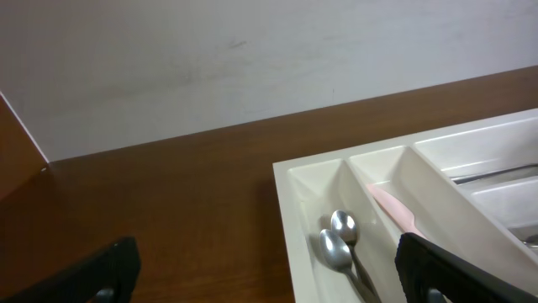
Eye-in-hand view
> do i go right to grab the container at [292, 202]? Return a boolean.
True
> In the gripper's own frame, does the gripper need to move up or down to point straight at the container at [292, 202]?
You'd move down.
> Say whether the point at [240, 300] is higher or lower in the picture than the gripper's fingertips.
The point at [240, 300] is lower in the picture.
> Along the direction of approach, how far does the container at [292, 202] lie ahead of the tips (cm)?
17.1 centimetres from the fingertips.
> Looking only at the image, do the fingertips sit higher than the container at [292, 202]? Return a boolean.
False.
